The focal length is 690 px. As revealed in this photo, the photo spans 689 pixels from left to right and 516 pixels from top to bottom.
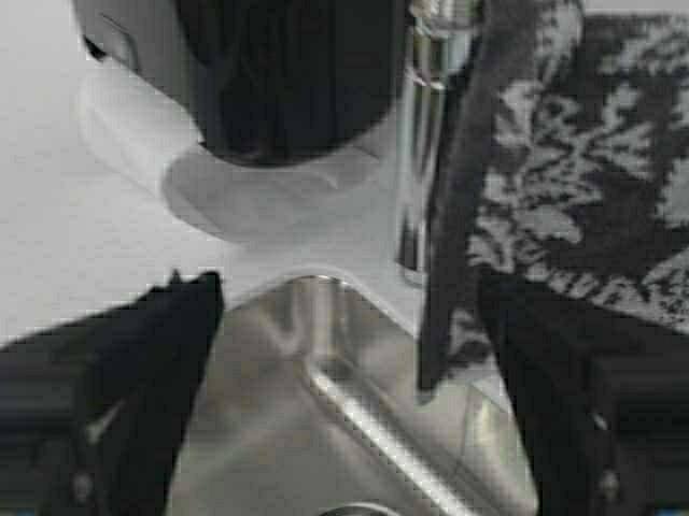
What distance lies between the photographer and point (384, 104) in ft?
1.634

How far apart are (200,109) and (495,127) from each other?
11.52 inches

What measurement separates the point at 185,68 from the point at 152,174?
9.3cm

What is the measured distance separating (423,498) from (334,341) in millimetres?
139

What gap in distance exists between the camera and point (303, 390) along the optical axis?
544 mm

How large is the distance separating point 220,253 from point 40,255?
137 millimetres

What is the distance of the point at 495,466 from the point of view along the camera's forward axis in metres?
0.400

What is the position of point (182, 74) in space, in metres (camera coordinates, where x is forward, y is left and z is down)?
(0.438, 0.118, -0.108)

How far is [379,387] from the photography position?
516mm

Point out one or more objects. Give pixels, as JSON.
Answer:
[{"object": "cloth", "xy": [586, 162]}]

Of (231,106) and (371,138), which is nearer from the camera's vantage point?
(231,106)

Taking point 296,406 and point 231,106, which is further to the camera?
point 296,406

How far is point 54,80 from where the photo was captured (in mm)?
772

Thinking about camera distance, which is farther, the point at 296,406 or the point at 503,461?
the point at 296,406

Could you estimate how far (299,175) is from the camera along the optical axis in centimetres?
59.9

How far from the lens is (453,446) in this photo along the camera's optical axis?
16.90 inches

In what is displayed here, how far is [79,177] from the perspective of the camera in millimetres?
614

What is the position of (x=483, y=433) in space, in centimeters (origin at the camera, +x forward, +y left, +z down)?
(41.1, -6.9, 11.3)
